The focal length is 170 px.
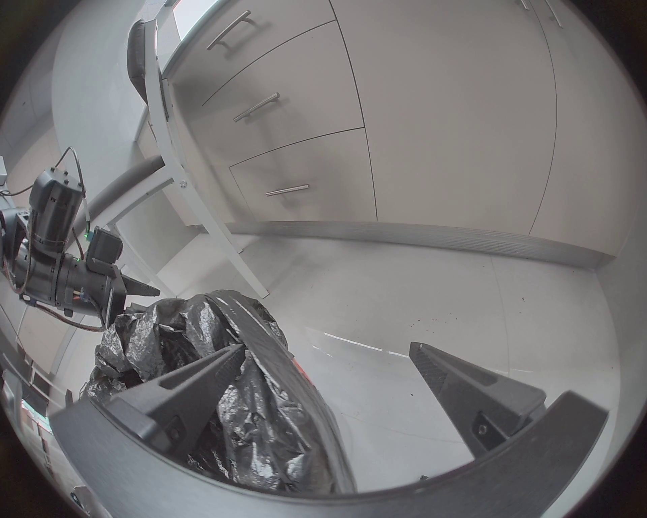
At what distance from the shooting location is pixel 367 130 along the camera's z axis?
0.287 meters

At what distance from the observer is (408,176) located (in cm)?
31.9

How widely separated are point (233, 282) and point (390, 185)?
1.915 ft

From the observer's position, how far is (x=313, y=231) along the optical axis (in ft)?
2.112

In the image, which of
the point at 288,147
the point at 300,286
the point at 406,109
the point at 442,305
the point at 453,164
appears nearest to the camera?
the point at 406,109

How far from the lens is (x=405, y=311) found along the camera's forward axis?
13.90 inches

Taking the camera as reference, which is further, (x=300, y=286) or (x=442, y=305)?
(x=300, y=286)

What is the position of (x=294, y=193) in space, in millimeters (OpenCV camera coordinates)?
(-83, -186, 477)

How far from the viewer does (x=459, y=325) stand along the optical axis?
29.1 cm

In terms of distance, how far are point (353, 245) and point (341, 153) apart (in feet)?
0.963

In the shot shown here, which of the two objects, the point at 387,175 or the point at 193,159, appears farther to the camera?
the point at 193,159

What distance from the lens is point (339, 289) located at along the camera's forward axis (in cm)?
45.0

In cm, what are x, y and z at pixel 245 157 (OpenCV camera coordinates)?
(-23.4, -30.1, 44.9)

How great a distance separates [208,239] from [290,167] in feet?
2.762

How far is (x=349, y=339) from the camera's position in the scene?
345 millimetres

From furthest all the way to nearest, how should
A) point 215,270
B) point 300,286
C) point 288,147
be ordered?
point 215,270 → point 300,286 → point 288,147

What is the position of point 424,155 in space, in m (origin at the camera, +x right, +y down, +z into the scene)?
(0.192, -0.196, 0.275)

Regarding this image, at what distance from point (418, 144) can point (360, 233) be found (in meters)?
0.323

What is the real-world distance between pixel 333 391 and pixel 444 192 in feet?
1.467

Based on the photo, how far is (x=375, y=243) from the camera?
0.546 metres

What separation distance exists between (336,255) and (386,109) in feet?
1.340

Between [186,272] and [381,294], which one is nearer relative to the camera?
[381,294]

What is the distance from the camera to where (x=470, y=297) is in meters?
0.322
